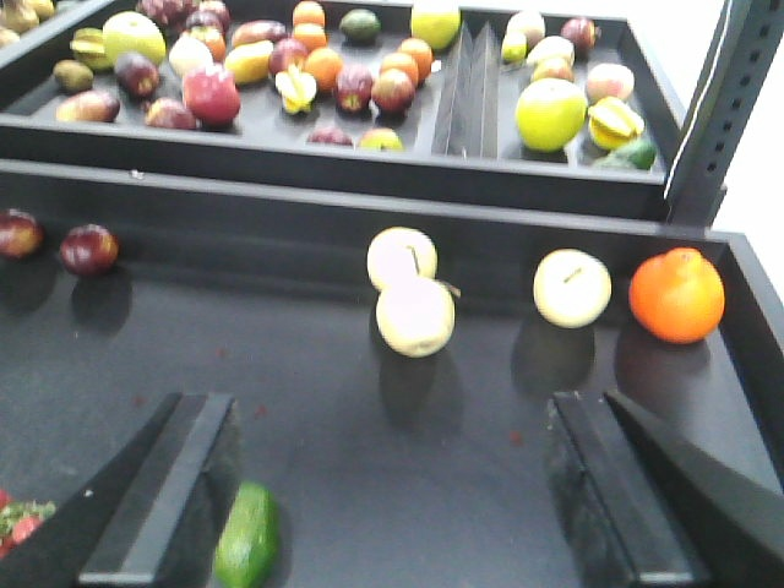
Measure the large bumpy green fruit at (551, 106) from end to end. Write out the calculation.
Actual size ≈ 11.3 cm
Endpoints: (542, 151), (557, 79)
Apparent size = sqrt((557 - 542)^2 + (151 - 79)^2) = 74 px
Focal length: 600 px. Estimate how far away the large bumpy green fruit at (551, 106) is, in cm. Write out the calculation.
Distance from the camera = focal length * actual size / apparent size = 600 * 11.3 / 74 = 91.6 cm
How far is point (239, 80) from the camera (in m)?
1.158
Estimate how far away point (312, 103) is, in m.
1.122
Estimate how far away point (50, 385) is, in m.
0.607
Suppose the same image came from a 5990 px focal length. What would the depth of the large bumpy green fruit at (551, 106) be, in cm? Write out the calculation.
Distance from the camera = focal length * actual size / apparent size = 5990 * 11.3 / 74 = 914.7 cm
